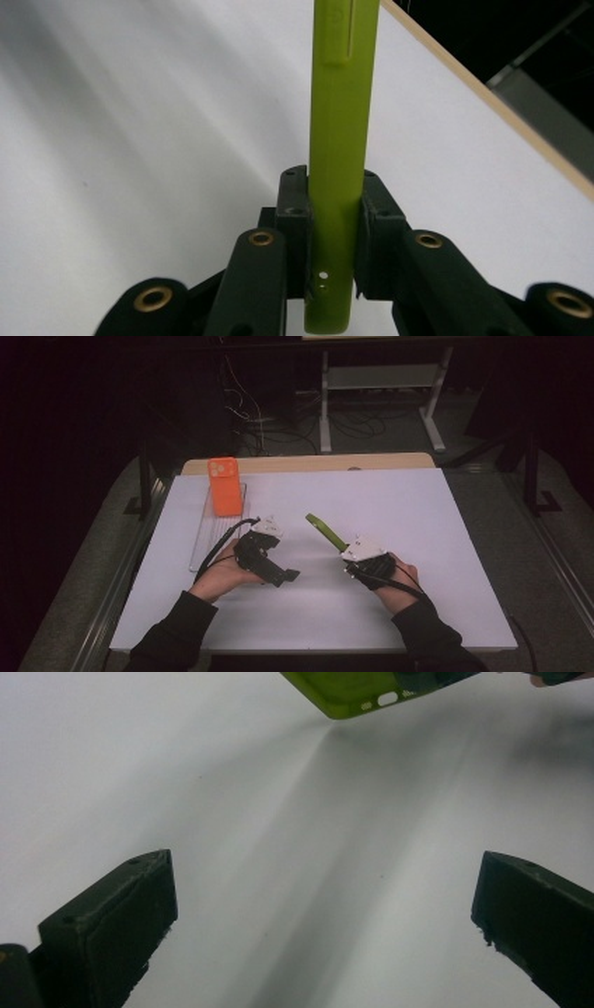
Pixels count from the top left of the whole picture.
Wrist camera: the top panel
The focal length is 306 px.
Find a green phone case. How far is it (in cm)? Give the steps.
Pixel: (339, 174)
Opposite edges: (309, 165), (363, 168)
Size in pixels = sqrt((363 - 309)^2 + (168 - 165)^2) = 54 px
Physical size: about 1.4 cm
Distance from the camera = focal length * physical size / size in pixels = 306 * 1.4 / 54 = 7.9 cm
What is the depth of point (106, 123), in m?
0.160
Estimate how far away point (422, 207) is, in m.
0.215
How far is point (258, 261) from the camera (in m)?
0.062
